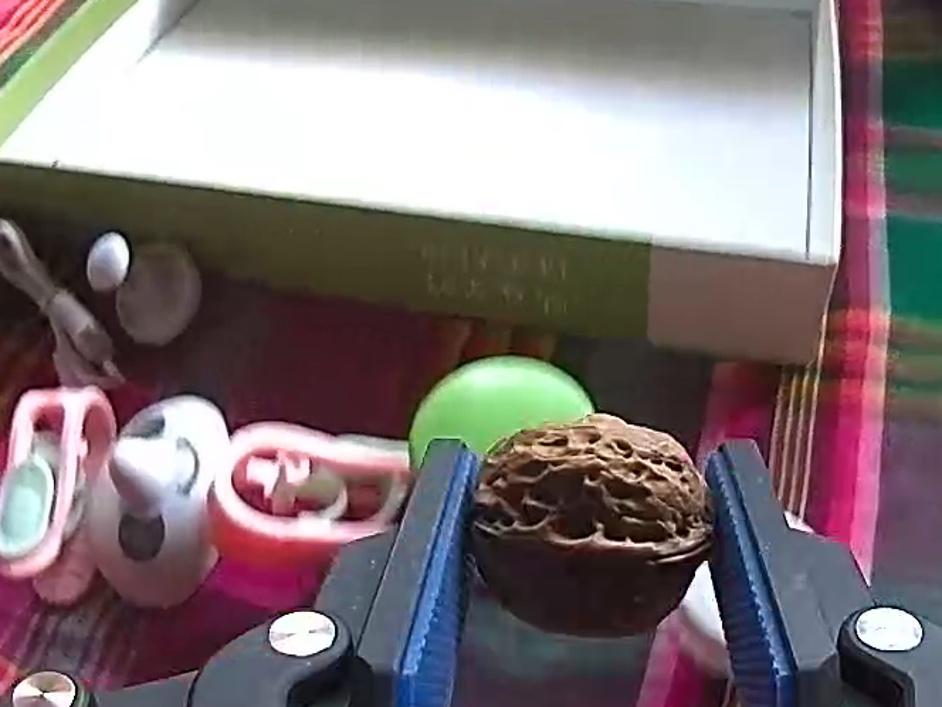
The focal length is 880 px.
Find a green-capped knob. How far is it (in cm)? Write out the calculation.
Pixel: (498, 402)
Edges: (408, 431), (567, 374)
Span in pixels = sqrt((567 - 408)**2 + (431 - 374)**2) = 169 px
Actual span ~ 3.0 cm
Distance from the camera = focal length * actual span / span in pixels = 880 * 3.0 / 169 = 15.6 cm
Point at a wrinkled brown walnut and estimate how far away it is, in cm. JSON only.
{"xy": [590, 523], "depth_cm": 10.1}
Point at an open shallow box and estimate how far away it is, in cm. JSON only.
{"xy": [449, 90], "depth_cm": 26.4}
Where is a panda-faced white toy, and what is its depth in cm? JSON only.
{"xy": [158, 501], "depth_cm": 14.9}
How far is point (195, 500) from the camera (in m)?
0.150
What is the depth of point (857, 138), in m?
0.246
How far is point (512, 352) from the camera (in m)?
0.197
